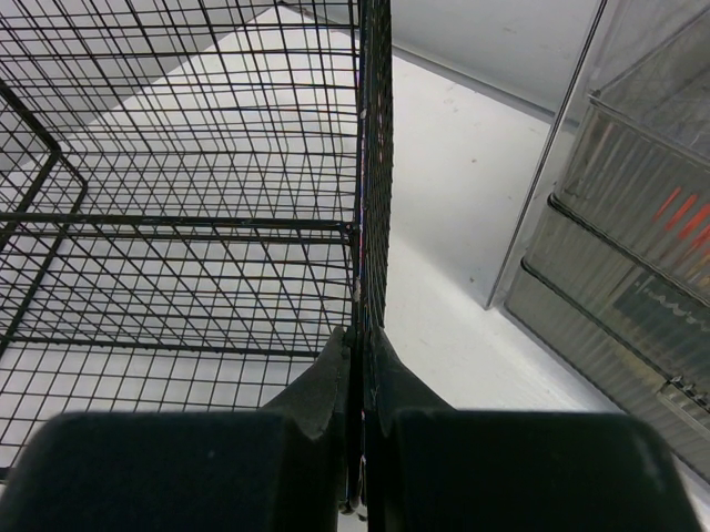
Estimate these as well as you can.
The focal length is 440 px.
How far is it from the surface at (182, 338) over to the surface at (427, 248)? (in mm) 175mm
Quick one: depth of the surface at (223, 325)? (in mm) 286mm
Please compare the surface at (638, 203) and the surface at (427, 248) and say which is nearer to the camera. the surface at (638, 203)
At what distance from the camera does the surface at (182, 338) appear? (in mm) 281mm
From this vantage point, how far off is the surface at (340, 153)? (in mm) 353mm
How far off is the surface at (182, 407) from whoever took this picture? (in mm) 259mm
